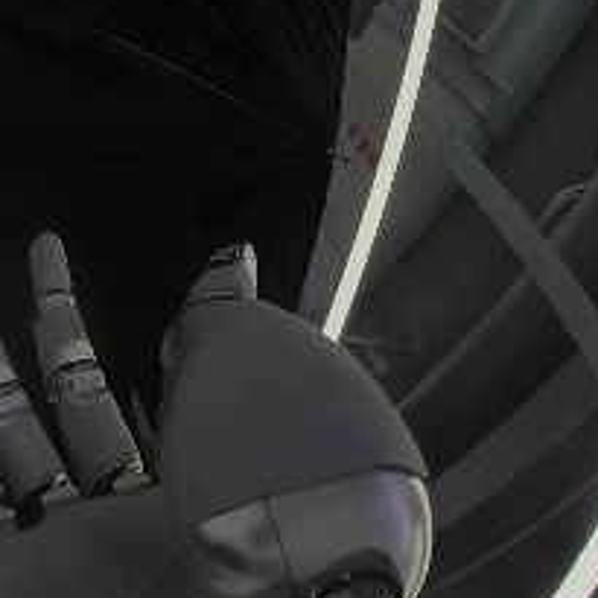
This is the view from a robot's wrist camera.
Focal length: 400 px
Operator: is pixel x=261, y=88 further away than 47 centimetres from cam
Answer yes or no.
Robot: yes
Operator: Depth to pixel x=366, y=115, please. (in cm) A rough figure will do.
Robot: 264 centimetres
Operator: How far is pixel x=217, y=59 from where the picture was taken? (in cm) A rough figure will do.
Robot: 95 centimetres
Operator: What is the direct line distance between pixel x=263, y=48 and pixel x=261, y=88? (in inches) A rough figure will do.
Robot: 4 inches
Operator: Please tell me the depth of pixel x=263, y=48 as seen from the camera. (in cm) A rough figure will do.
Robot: 104 centimetres
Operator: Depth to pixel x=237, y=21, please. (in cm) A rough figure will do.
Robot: 95 centimetres
